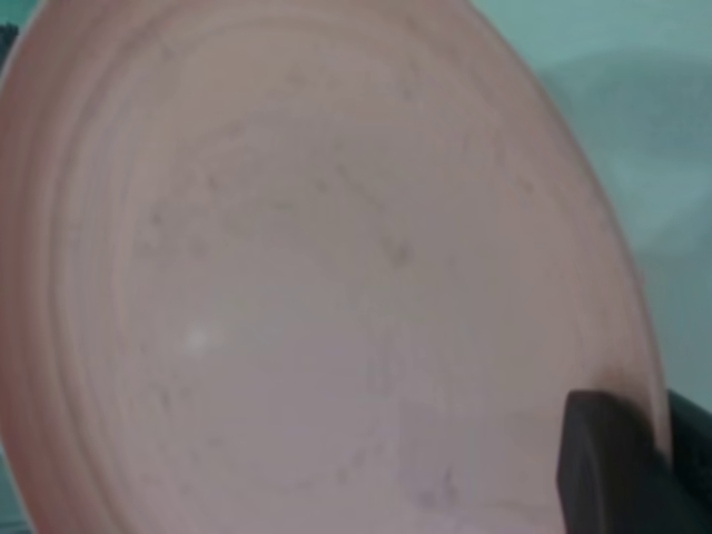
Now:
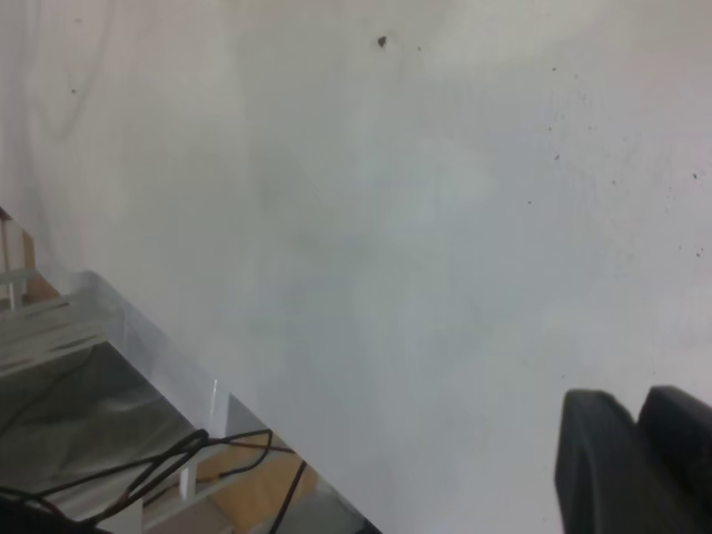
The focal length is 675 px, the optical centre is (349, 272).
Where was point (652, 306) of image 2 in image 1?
out of view
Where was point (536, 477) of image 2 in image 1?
out of view
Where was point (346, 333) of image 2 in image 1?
out of view
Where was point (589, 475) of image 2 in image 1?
on the gripper
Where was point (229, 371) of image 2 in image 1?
out of view
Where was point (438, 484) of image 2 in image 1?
out of view
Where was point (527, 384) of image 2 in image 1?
out of view
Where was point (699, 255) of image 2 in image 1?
out of view
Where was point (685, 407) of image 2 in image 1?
on the gripper
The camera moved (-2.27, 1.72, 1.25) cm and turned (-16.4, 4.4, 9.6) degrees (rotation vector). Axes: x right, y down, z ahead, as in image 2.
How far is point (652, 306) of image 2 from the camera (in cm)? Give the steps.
Same point in image 1: out of view, so can't triangulate
Depth by eye ≈ 22.2 cm
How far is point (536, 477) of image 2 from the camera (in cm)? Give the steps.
Same point in image 1: out of view, so can't triangulate
Depth by eye ≈ 27.3 cm
